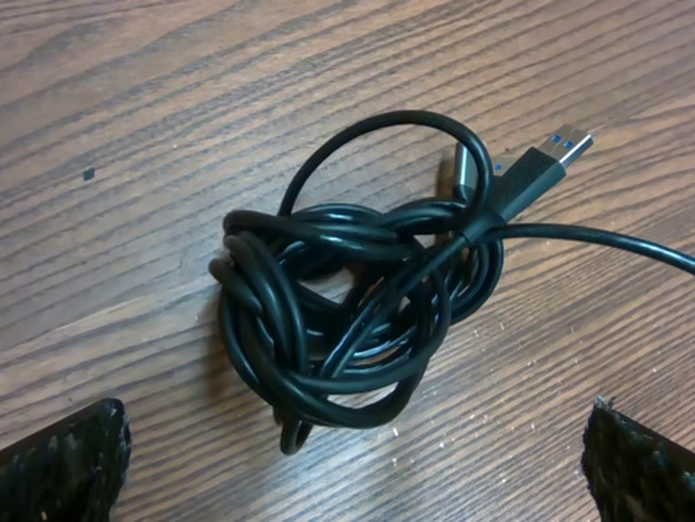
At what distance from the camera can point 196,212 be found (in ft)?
0.614

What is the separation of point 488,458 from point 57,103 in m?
0.221

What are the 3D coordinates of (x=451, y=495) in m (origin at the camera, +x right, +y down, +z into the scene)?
(0.040, 0.090, 0.179)

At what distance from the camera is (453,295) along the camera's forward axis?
17.9 cm

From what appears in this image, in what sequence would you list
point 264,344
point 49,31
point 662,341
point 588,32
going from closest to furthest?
point 264,344 < point 49,31 < point 662,341 < point 588,32

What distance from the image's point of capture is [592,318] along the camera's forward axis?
0.698ft

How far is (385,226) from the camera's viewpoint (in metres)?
0.160

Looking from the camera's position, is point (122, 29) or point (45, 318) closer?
point (45, 318)

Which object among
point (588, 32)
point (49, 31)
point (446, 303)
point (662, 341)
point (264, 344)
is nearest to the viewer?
point (264, 344)

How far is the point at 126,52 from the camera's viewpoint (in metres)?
0.199

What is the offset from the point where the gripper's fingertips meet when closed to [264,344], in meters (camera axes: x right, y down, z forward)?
(-0.022, -0.014, 0.020)

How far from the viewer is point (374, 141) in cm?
21.3

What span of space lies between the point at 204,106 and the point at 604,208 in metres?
0.195

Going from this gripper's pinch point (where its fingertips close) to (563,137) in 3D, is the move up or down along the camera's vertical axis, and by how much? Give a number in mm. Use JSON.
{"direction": "up", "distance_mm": 74}

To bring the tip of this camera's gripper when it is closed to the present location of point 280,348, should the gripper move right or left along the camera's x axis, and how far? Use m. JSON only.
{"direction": "left", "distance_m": 0.019}

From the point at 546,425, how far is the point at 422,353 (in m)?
0.101

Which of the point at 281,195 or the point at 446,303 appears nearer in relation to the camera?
the point at 446,303

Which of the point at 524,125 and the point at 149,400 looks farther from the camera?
the point at 524,125

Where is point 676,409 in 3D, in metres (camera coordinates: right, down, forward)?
(0.152, 0.068, 0.209)

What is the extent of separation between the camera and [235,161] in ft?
0.644

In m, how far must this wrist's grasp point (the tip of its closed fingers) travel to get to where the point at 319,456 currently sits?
0.087

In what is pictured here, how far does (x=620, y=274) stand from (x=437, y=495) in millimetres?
135

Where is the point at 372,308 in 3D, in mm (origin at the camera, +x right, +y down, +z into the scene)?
(9, 16, 165)

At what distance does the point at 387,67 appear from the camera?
22.5 centimetres

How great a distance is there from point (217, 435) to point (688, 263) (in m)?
0.166

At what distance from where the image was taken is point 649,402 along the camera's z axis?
207mm

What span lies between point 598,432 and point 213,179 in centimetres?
16.0
